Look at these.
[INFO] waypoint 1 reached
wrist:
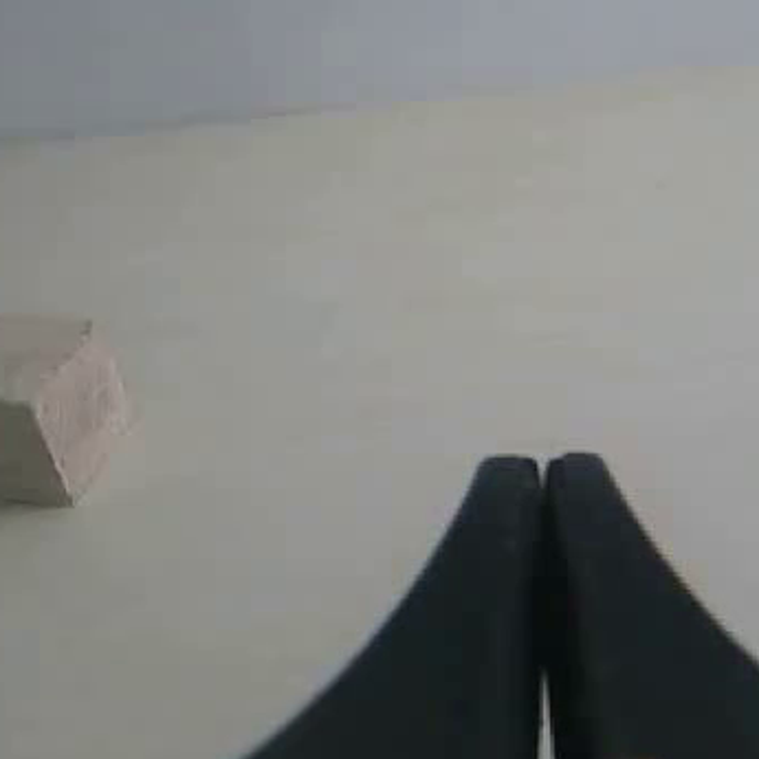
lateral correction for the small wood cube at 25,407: Left
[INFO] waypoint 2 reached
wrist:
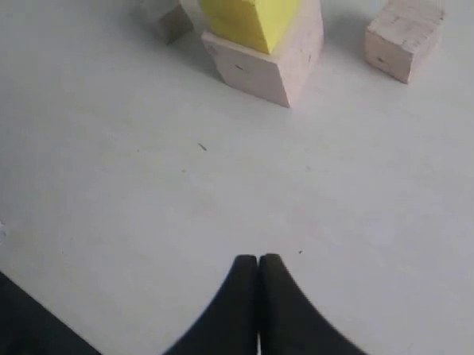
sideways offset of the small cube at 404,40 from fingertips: 5.2 inches to the right
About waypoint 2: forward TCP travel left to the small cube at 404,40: 10.1 inches
